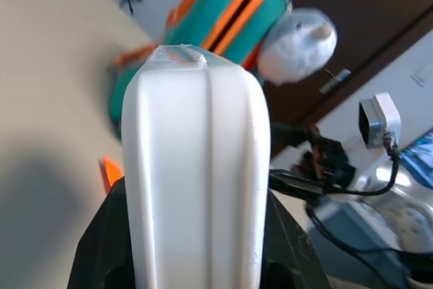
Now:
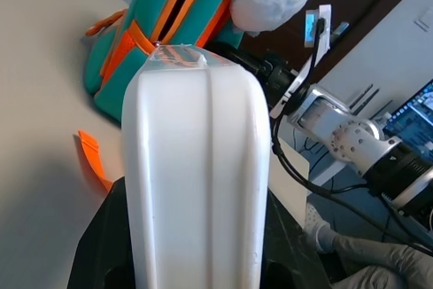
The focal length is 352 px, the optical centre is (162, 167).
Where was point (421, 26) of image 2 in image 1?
[418, 81]
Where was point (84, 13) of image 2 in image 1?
[109, 43]
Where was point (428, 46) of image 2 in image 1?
[423, 101]
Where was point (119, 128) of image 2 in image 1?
hidden
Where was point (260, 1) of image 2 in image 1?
[286, 56]
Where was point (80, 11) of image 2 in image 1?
[105, 41]
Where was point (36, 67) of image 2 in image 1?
[66, 93]
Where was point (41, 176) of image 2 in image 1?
[68, 201]
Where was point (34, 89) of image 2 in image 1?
[63, 114]
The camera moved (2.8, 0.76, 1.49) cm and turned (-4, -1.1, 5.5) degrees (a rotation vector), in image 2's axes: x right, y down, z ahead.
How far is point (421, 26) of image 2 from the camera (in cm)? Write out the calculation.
Same point in image 1: (418, 81)
Lens distortion: small
Without the rotation = (418, 81) rotated by (4, 1.1, -5.5) degrees = (423, 27)
Shift in x = 423 - 421 = 2 px, too small to triangulate
Depth by eye ≈ 217.6 cm
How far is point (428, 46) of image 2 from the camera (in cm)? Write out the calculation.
Same point in image 1: (423, 101)
Lens distortion: small
Without the rotation = (423, 101) rotated by (4, 1.1, -5.5) degrees = (430, 48)
Shift in x = 430 - 428 = 2 px, too small to triangulate
Depth by eye ≈ 222.6 cm
